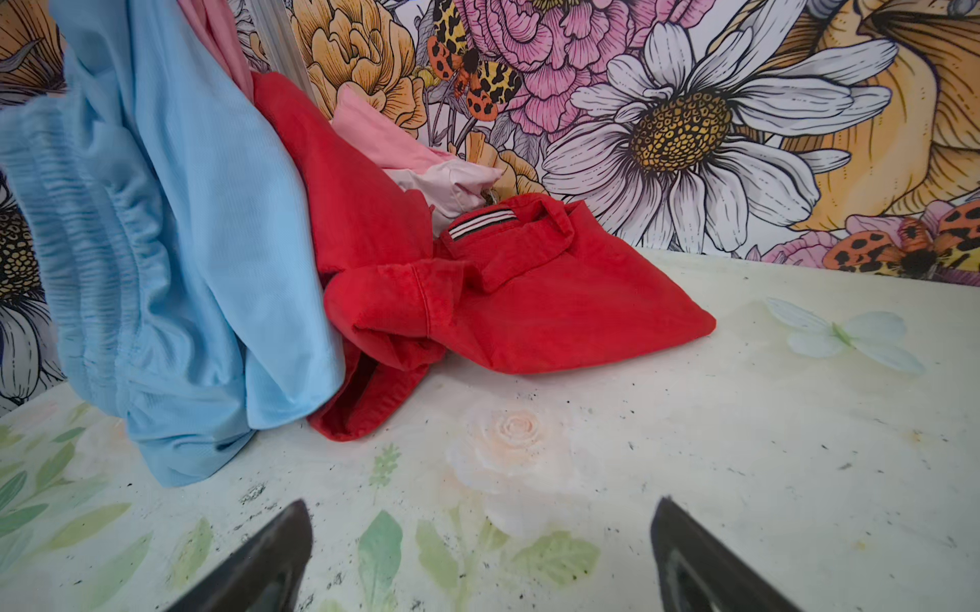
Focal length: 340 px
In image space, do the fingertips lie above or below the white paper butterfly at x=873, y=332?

below

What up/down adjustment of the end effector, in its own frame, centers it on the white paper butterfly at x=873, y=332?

down: 59 millimetres

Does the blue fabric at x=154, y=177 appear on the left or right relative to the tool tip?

left

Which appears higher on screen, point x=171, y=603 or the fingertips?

the fingertips

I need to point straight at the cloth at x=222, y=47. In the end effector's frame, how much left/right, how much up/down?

left: 161 millimetres, then up: 136 millimetres

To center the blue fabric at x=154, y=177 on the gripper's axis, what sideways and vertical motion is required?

left: 201 millimetres, then up: 68 millimetres

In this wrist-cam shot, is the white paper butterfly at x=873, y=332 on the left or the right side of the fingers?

right

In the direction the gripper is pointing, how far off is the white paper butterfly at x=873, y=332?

210 millimetres

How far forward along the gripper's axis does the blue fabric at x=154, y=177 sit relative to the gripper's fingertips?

171 millimetres

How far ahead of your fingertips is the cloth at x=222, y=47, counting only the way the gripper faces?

209 millimetres

